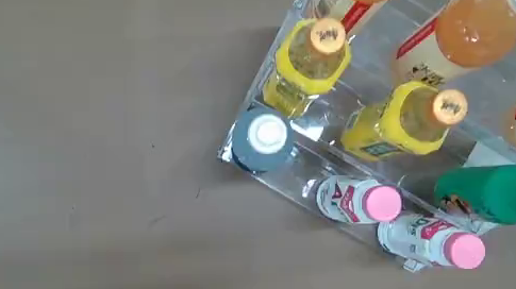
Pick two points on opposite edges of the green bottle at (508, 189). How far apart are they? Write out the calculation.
True size ≈ 6.3 cm
Edge pixels: (508, 165), (508, 224)
Apparent size = 224 - 165 = 59 px
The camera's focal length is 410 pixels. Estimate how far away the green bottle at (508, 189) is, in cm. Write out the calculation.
Depth = focal length × true size / apparent size = 410 × 6.3 / 59 = 43.8 cm
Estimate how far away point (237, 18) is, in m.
0.622
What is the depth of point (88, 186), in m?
0.622
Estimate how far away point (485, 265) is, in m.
0.653
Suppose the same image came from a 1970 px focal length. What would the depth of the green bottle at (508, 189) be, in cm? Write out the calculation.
Depth = focal length × true size / apparent size = 1970 × 6.3 / 59 = 210.4 cm
